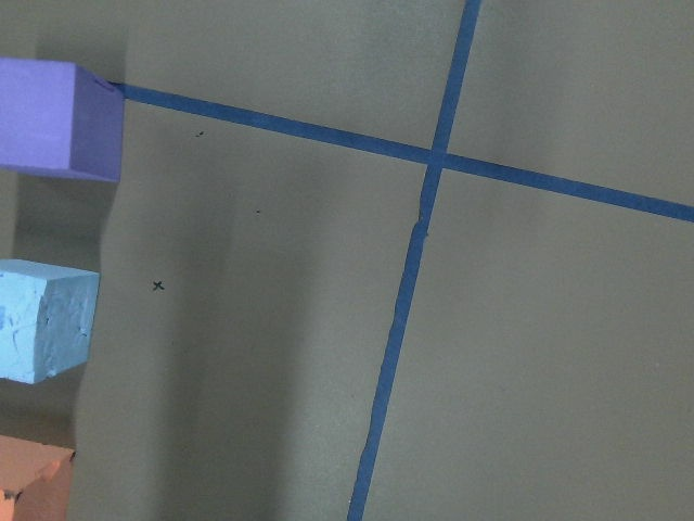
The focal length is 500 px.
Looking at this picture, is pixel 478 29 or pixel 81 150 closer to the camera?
pixel 81 150

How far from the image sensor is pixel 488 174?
0.33 meters

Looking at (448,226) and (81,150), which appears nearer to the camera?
(81,150)

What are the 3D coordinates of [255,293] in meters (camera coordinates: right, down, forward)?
(-0.063, 0.023, 0.339)

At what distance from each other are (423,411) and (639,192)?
0.20 metres

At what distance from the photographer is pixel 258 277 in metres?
0.34

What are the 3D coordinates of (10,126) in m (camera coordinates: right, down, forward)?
(-0.185, -0.072, 0.273)

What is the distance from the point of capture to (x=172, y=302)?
0.34 metres

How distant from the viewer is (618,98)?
1.084 ft

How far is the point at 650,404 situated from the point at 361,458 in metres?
0.20

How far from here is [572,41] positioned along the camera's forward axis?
329mm

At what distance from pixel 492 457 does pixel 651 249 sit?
0.577ft

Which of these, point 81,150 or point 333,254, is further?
point 333,254

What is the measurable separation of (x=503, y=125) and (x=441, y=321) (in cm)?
13.7

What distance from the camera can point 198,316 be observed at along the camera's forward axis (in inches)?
13.38

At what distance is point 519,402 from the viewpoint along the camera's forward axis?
340 millimetres

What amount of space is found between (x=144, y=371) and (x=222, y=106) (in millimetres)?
187

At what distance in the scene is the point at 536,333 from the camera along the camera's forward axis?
338 millimetres

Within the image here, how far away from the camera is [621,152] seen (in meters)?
0.33

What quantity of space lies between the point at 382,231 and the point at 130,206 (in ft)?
0.56

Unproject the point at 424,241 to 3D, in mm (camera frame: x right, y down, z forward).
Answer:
(51, -12, 336)
